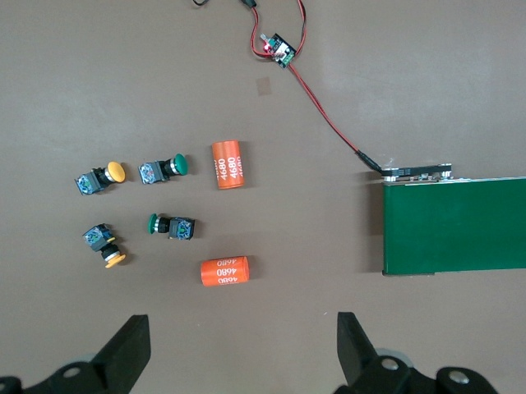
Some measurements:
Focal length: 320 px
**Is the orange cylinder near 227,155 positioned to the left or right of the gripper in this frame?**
Left.

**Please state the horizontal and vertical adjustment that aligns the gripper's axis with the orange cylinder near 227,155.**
Left 5.5cm; up 10.5cm.

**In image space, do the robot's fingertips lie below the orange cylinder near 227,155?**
Yes.

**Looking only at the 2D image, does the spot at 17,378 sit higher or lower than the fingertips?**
Lower.

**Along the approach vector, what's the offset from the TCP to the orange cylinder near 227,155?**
38.6cm.

